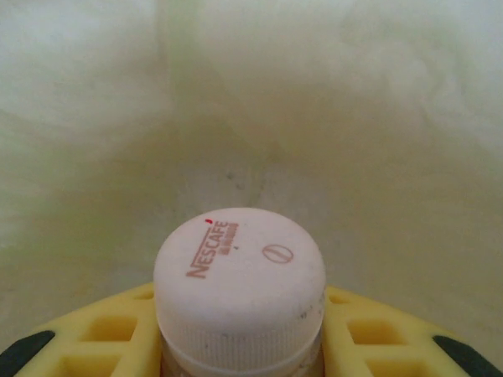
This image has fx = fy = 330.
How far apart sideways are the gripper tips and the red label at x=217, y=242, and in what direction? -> left by 0.6 cm
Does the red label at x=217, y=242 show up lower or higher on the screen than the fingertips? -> higher
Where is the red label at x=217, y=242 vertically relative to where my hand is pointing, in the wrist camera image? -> up by 2.7 cm
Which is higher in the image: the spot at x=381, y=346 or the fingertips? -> the fingertips
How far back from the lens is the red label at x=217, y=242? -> 7.3 cm
